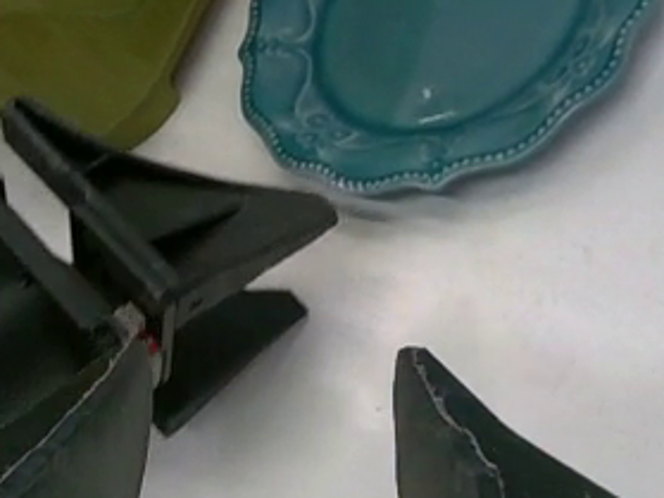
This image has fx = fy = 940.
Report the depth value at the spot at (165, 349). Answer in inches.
12.4 inches
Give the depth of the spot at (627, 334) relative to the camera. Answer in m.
0.332 metres
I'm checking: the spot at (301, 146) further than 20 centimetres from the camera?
yes
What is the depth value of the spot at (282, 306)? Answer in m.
0.403 metres
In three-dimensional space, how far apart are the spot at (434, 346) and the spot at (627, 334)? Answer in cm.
7.5 centimetres
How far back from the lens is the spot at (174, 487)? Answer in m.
0.404 metres
